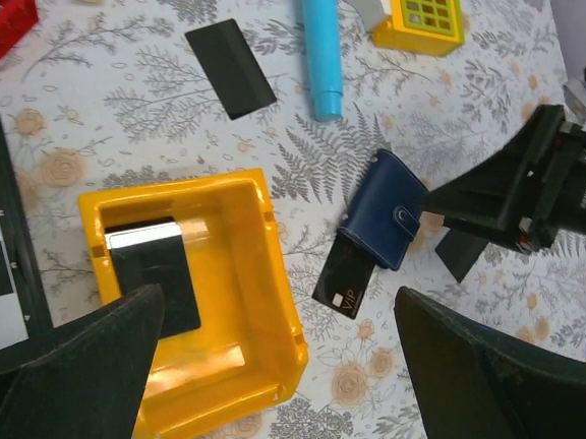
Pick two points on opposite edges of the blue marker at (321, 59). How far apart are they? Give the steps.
True span ≈ 3.0 cm
Edges: (309, 61), (340, 58)
Apparent span = √((340 − 309)² + (61 − 58)²) = 31 px
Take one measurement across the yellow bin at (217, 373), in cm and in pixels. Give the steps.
True span ≈ 17.5 cm
Edges: (170, 183), (228, 422)
Apparent span = √((228 − 170)² + (422 − 183)²) = 246 px
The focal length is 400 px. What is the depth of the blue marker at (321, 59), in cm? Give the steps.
Depth = focal length × true span / apparent span = 400 × 3.0 / 31 = 38.7 cm
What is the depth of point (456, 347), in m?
0.098
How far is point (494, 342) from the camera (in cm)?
9.0
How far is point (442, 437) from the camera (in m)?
0.106
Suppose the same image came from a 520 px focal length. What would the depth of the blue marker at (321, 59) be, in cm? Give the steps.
Depth = focal length × true span / apparent span = 520 × 3.0 / 31 = 50.3 cm
